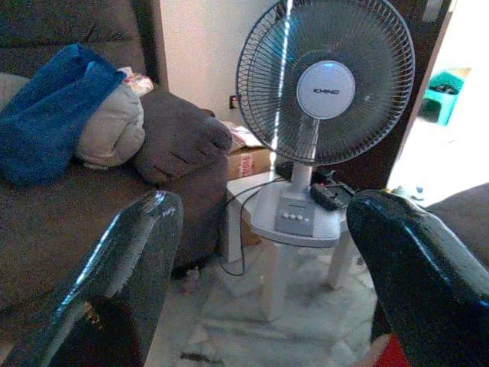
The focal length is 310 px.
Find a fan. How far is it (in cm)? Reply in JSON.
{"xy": [325, 74], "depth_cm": 54.4}
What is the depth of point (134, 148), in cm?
83.5
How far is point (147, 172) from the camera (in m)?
0.812
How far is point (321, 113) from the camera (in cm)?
57.3
